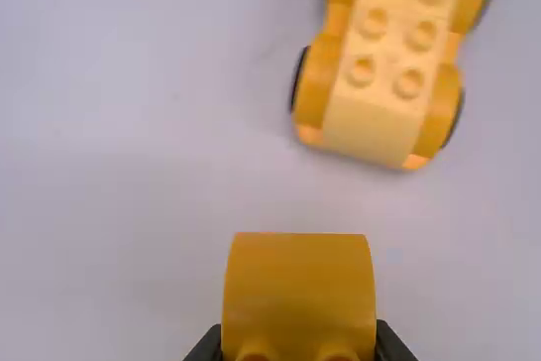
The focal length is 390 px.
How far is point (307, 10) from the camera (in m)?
0.167
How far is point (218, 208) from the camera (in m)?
0.169
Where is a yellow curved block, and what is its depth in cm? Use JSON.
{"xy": [298, 299], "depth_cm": 8.0}
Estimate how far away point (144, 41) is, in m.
0.170
